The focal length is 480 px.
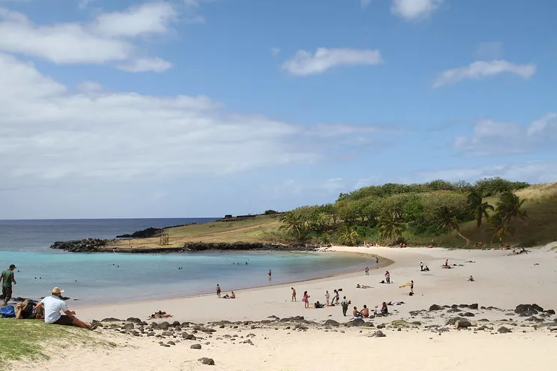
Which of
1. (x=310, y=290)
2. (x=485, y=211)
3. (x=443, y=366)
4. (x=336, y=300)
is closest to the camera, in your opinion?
(x=443, y=366)

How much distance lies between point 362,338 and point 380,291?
20134 millimetres

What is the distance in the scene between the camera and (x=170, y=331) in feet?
72.1

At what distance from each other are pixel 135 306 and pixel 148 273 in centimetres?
2926

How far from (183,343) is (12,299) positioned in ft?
83.7

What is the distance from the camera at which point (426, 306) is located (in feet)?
105

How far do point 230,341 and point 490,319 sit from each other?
1494 centimetres

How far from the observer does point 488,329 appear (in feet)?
71.3

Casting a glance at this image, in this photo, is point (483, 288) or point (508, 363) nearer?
point (508, 363)

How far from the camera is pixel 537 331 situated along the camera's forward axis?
2128 cm

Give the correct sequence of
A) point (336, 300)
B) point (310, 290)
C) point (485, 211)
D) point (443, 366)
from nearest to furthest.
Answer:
point (443, 366), point (336, 300), point (310, 290), point (485, 211)

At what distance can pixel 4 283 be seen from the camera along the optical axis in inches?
934

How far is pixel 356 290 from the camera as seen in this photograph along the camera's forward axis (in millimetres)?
40966

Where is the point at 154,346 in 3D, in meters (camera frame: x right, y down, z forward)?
(-4.43, 5.79, 16.97)

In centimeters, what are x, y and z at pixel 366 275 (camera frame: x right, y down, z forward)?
(958, 984, 5179)

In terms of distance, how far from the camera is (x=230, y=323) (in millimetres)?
27451

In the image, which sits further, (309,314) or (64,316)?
(309,314)

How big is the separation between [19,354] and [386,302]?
87.3 feet

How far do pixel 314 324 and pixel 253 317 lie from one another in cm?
574

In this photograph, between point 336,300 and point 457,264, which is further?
point 457,264

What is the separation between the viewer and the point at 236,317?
101ft

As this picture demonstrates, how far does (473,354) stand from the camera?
16.1 meters

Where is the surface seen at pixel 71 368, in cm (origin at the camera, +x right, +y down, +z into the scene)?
(-560, 496, 1282)
